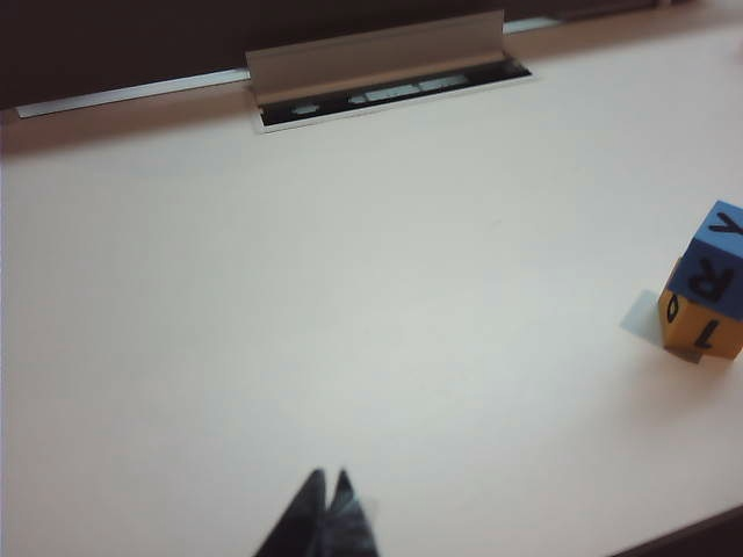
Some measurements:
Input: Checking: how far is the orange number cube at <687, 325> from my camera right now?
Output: 383 millimetres.
